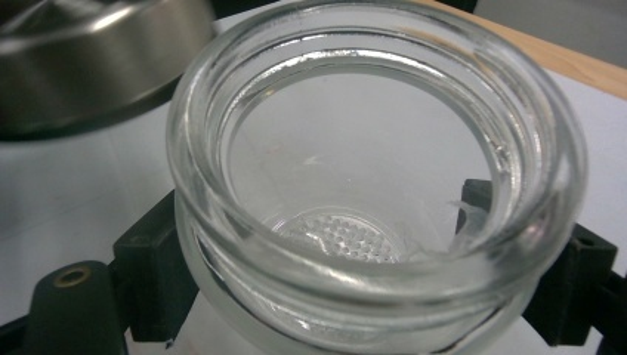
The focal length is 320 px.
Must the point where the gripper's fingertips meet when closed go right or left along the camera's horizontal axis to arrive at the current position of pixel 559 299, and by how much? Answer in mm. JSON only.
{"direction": "right", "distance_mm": 45}

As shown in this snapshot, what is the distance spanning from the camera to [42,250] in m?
0.214

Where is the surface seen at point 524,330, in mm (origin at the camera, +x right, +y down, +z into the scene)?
(108, 79, 164)

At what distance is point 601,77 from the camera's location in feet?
1.098

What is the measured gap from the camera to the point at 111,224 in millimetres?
224

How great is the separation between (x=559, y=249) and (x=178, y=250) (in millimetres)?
83

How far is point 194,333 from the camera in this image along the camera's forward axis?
17.2cm

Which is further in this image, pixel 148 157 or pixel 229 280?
pixel 148 157

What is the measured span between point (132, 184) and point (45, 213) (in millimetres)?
62

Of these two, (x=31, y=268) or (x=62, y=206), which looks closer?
(x=31, y=268)

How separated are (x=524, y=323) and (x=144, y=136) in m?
0.308

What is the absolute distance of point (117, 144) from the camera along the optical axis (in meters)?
0.282

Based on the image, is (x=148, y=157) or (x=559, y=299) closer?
(x=559, y=299)

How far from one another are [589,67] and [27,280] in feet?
1.755

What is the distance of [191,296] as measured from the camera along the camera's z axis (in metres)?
0.079

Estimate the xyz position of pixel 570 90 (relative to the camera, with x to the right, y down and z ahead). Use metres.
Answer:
(0.238, -0.080, 0.295)

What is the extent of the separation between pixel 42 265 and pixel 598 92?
1.514 ft

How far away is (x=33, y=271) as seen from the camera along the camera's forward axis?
0.204 m

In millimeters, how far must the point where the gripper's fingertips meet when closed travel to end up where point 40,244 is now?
224

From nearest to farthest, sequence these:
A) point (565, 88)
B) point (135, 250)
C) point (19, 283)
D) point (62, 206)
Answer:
1. point (135, 250)
2. point (19, 283)
3. point (62, 206)
4. point (565, 88)

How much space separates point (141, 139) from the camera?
0.932ft

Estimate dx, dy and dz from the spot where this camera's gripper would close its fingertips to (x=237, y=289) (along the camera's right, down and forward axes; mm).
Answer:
(-25, 17, -45)

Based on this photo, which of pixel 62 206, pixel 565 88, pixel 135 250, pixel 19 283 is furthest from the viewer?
pixel 565 88

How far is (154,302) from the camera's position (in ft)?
0.220

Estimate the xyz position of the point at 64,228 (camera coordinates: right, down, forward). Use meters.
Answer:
(-0.175, 0.036, 0.224)

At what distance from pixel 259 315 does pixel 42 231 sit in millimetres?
238

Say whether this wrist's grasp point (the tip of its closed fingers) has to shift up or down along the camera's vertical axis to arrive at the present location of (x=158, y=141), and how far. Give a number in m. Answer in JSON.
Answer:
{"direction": "up", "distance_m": 0.038}
